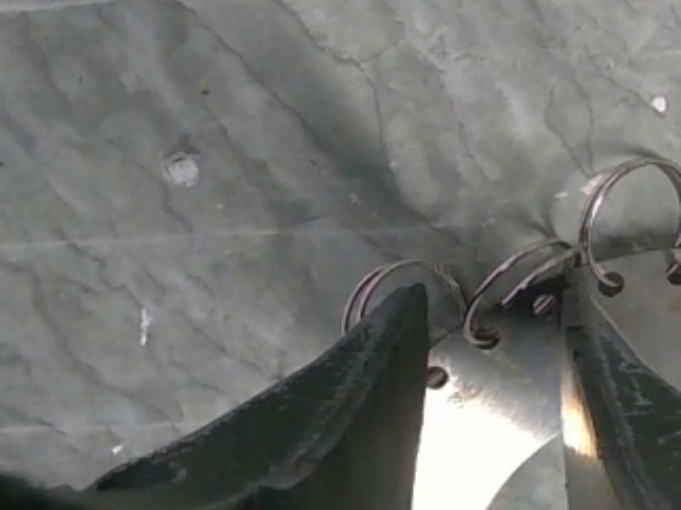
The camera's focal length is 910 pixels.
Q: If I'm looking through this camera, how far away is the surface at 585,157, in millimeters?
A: 148 mm
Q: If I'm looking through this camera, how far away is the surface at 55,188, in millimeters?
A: 162 mm
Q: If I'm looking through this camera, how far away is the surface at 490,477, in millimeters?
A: 167 mm
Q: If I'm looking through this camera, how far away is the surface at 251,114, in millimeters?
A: 153 mm
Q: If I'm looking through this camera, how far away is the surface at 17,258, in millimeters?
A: 166 mm
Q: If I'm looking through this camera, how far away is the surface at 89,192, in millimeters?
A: 161 mm
